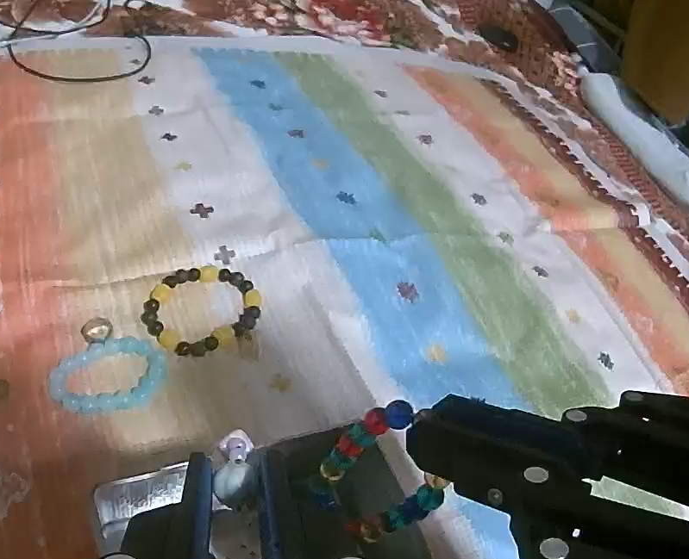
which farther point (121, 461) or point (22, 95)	Point (22, 95).
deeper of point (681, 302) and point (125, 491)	Point (681, 302).
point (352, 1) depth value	90 cm.
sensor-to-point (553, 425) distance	15 cm.
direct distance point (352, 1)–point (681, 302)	74 cm.
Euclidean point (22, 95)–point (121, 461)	42 cm.
